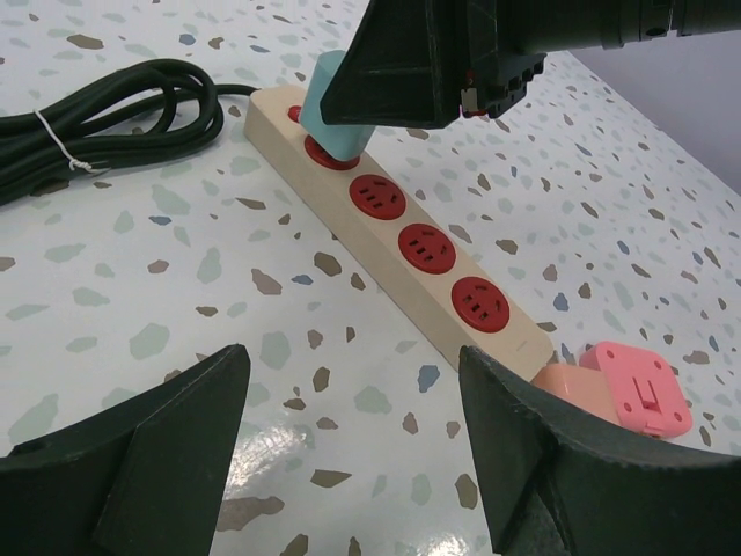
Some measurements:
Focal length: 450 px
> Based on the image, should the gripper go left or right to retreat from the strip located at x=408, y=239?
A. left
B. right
A
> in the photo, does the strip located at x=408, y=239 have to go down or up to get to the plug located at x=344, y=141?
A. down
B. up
B
